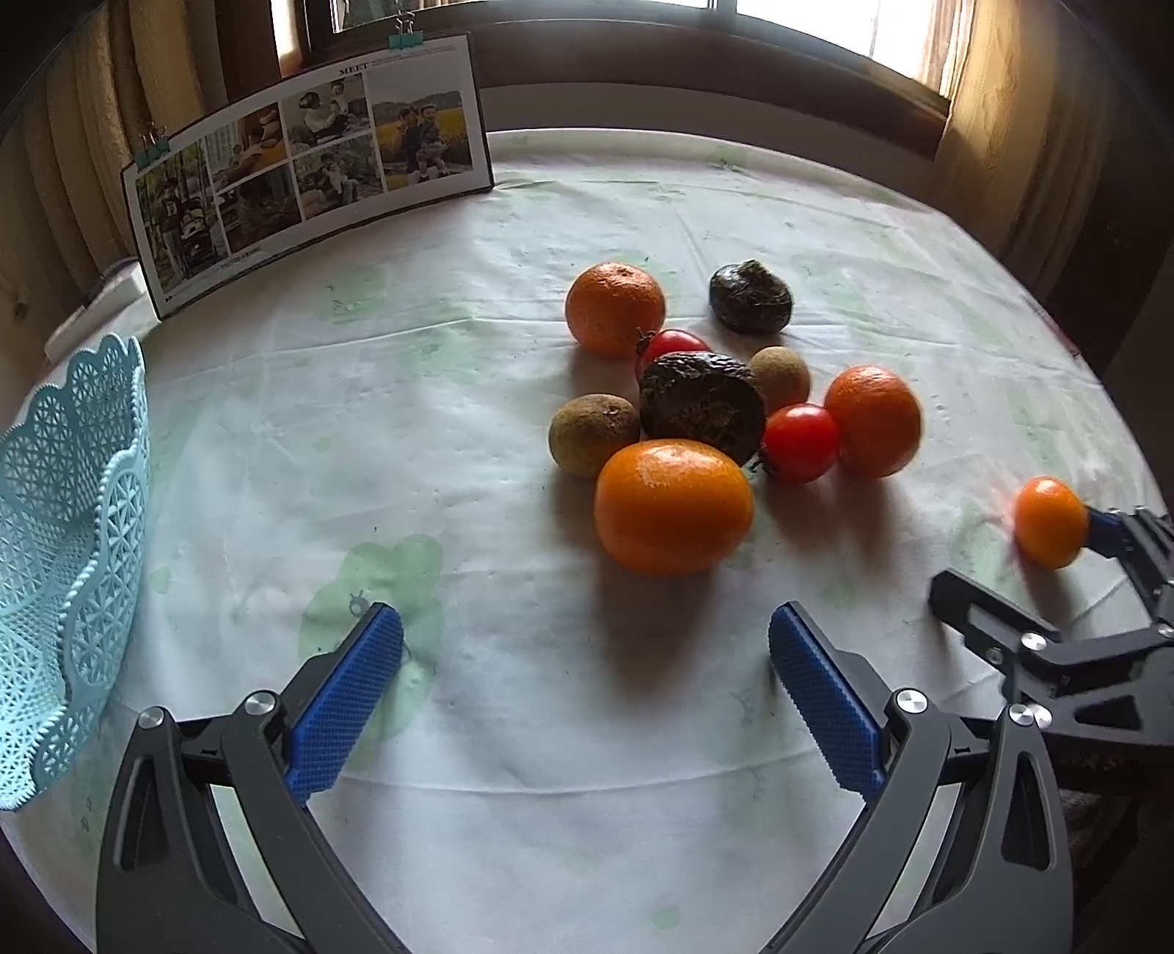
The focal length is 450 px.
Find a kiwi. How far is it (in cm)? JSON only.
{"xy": [593, 434], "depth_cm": 12.6}
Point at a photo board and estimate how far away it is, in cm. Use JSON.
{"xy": [309, 162], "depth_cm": 21.7}
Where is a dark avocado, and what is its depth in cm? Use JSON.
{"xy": [701, 404], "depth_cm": 11.8}
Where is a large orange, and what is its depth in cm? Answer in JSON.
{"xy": [672, 507], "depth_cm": 10.1}
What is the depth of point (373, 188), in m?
0.251
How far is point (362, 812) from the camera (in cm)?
8.2
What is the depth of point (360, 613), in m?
0.112
